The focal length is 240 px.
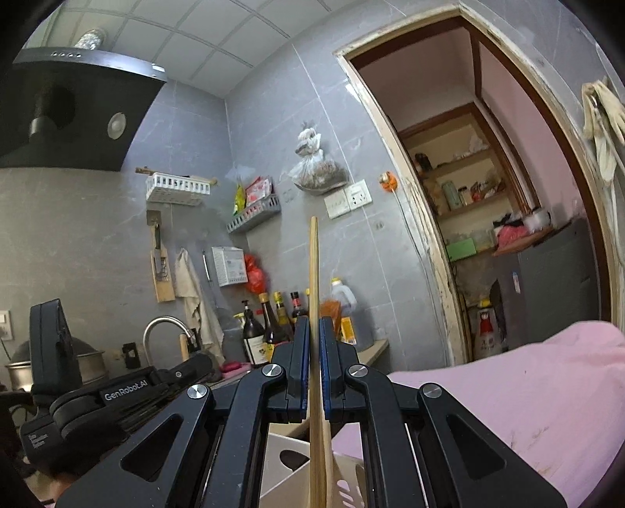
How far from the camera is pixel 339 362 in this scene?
8.7cm

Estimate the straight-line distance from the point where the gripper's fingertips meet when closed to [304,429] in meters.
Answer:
0.344

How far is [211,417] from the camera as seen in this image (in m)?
0.062

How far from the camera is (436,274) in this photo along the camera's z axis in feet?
2.218

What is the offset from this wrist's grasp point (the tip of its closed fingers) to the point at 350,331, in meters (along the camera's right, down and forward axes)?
(0.125, 0.185, 0.598)

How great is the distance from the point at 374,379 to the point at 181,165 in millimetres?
1140

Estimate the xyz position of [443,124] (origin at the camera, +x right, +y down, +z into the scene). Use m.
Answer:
(1.196, -1.215, 1.651)

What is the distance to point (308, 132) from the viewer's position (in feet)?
2.763

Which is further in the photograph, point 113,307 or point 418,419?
point 113,307

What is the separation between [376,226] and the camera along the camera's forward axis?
0.777m

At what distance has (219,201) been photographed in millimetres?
1058

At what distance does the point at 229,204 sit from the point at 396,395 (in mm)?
1157

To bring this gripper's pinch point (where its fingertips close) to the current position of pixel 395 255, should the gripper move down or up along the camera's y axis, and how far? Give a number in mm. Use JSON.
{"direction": "up", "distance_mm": 53}

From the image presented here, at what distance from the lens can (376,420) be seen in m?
0.055

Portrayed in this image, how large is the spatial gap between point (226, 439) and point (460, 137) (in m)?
2.391

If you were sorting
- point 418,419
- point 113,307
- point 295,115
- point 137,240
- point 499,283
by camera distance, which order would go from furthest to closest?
1. point 499,283
2. point 295,115
3. point 137,240
4. point 113,307
5. point 418,419

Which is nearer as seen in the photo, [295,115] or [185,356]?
[185,356]

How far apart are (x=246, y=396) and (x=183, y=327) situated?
0.582 meters

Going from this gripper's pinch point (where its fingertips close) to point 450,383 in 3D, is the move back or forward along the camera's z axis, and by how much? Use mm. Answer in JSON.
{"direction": "forward", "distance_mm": 188}

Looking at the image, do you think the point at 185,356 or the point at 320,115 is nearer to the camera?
the point at 185,356

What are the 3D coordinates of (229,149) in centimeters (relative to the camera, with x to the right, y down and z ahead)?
(-45.4, -62.6, 119.7)

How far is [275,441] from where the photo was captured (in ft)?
0.513

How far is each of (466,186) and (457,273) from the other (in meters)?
0.749

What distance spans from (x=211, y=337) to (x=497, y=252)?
1.455m

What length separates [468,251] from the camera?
5.084 feet

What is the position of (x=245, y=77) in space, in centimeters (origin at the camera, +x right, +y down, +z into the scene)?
(-41.0, -116.0, 115.9)

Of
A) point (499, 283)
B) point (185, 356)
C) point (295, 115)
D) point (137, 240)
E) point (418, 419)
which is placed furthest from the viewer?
point (499, 283)
